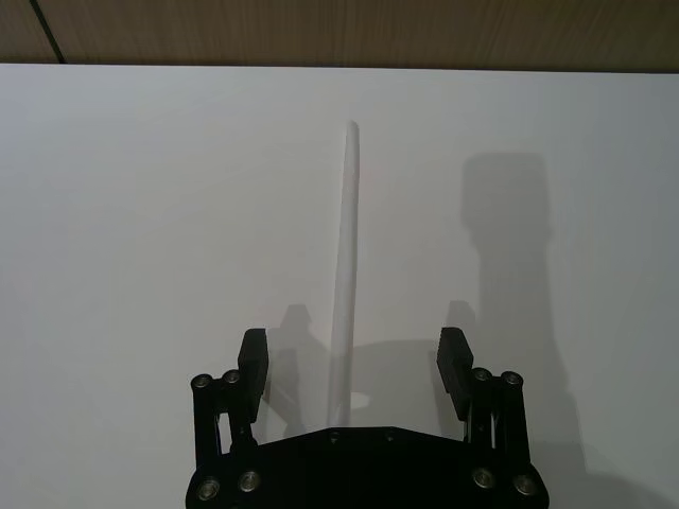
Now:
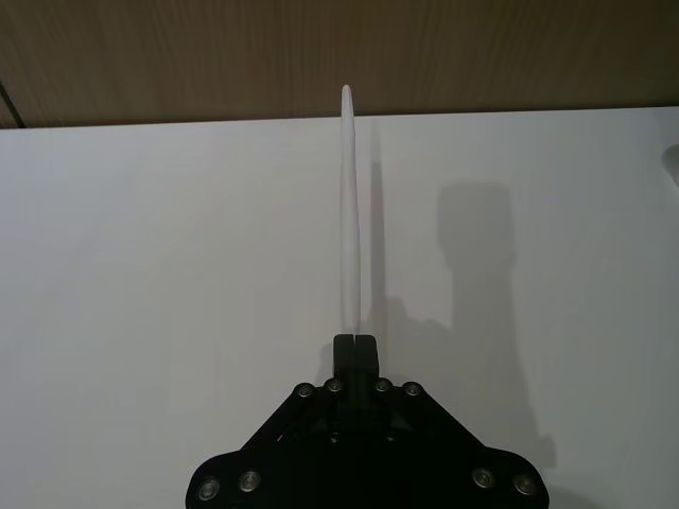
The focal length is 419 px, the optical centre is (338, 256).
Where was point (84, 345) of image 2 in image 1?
[122, 290]
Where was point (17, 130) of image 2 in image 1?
[58, 67]
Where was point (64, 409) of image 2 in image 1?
[102, 353]
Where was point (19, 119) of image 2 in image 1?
[60, 54]
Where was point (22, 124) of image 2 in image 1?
[62, 59]
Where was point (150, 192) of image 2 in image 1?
[191, 137]
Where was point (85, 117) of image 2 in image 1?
[126, 55]
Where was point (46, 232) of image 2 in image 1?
[86, 173]
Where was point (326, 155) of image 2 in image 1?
[376, 109]
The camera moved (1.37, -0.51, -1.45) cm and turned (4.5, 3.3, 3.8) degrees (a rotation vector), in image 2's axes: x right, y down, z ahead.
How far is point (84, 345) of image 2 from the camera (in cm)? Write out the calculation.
Match in image 1: (122, 290)
Lens distortion: small
With the camera's turn undone = (122, 290) rotated by (-4.5, -3.3, -3.8) degrees = (92, 341)
Parallax in x = 92 - 84 = 8 px, too small to triangulate
Depth ≈ 22.0 cm
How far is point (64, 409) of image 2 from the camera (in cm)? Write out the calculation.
Match in image 1: (102, 353)
Lens distortion: small
With the camera's turn undone = (102, 353) rotated by (-4.5, -3.3, -3.8) degrees = (72, 410)
Parallax in x = 72 - 64 = 8 px, too small to triangulate
Depth ≈ 19.8 cm
